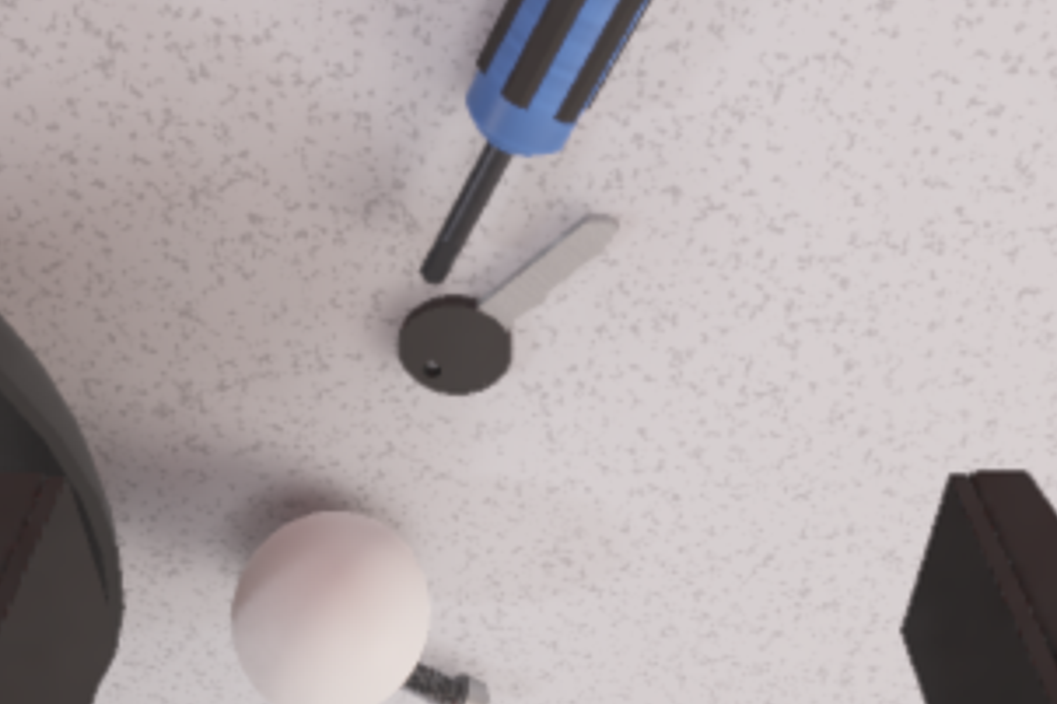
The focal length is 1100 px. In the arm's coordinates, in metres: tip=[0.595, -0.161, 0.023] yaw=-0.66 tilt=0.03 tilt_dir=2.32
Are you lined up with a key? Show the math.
Key: at (477, 330)
Where the gripper would land: (521, 106)
Gap right in the picture ≈ -0.009 m
Gap up in the picture ≈ -0.059 m
Picture right, in the arm's axes = (cos(yaw), sin(yaw)) = (cos(-0.66), sin(-0.66)) = (0.790, -0.613)
Picture up, in the arm's axes = (-sin(yaw), cos(yaw)) = (0.613, 0.790)
Move = gap right × picture right + gap up × picture up = -0.009 × (0.790, -0.613) + (-0.059) × (0.613, 0.790) = (-0.043, -0.041) m
Target = tip + move = (0.595, -0.161) + (-0.043, -0.041) = (0.552, -0.202) m
Distance to move = √((-0.043)² + (-0.041)²) = 0.059 m
Lined up (within 0.02 m)? 0.059 ≥ 0.02, so no
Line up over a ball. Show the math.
Ball: at (330, 614)
Where the gripper would land: (521, 106)
Gap right in the picture ≈ -0.037 m
Gap up in the picture ≈ -0.107 m
Picture right, in the arm's axes = (cos(yaw), sin(yaw)) = (cos(-0.66), sin(-0.66)) = (0.790, -0.613)
Picture up, in the arm's axes = (-sin(yaw), cos(yaw)) = (0.613, 0.790)
Move = gap right × picture right + gap up × picture up = -0.037 × (0.790, -0.613) + (-0.107) × (0.613, 0.790) = (-0.095, -0.062) m
Target = tip + move = (0.595, -0.161) + (-0.095, -0.062) = (0.500, -0.223) m
Distance to move = √((-0.095)² + (-0.062)²) = 0.113 m
Already lined up (within 0.02 m)? 0.113 ≥ 0.02, so no
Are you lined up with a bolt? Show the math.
Bolt: at (453, 695)
Where the gripper would land: (521, 106)
Gap right in the picture ≈ -0.017 m
Gap up in the picture ≈ -0.174 m
Picture right, in the arm's axes = (cos(yaw), sin(yaw)) = (cos(-0.66), sin(-0.66)) = (0.790, -0.613)
Picture up, in the arm's axes = (-sin(yaw), cos(yaw)) = (0.613, 0.790)
Move = gap right × picture right + gap up × picture up = -0.017 × (0.790, -0.613) + (-0.174) × (0.613, 0.790) = (-0.120, -0.127) m
Target = tip + move = (0.595, -0.161) + (-0.120, -0.127) = (0.475, -0.288) m
Distance to move = √((-0.120)² + (-0.127)²) = 0.175 m
Lined up (within 0.02 m)? 0.175 ≥ 0.02, so no
